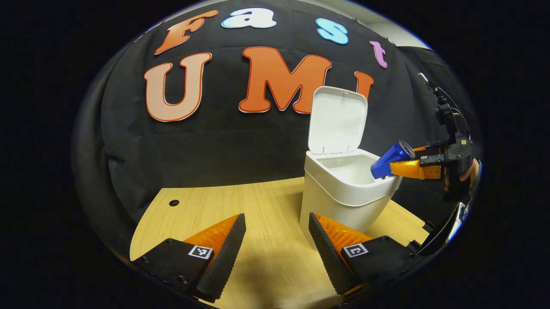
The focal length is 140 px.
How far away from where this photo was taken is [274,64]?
40.5cm

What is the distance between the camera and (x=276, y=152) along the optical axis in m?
0.61

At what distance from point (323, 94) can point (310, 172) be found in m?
0.22

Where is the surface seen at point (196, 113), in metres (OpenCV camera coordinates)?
(-0.298, -0.189, 0.436)

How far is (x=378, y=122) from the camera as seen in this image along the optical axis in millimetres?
620

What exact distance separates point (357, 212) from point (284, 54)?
609 millimetres

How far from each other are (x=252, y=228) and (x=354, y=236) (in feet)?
1.36

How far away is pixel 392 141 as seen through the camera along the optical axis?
2.304ft

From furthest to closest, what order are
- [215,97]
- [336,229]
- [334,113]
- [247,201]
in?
[247,201] → [215,97] → [334,113] → [336,229]

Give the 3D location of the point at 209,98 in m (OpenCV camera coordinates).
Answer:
(-0.240, -0.246, 0.422)

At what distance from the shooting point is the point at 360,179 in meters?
0.37

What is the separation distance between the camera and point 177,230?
34.3cm

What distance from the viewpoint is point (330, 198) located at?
230mm

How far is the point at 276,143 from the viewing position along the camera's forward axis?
585mm

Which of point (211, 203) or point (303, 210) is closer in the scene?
point (303, 210)

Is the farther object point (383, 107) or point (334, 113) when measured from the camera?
point (383, 107)

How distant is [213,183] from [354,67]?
0.96m

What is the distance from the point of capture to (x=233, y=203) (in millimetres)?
534

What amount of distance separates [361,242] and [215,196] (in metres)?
0.62

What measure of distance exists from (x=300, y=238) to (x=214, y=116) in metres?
0.58

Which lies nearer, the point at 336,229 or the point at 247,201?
the point at 336,229

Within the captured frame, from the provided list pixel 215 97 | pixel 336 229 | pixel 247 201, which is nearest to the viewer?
pixel 336 229

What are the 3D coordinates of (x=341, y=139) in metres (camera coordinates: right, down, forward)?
(0.190, -0.059, 0.360)
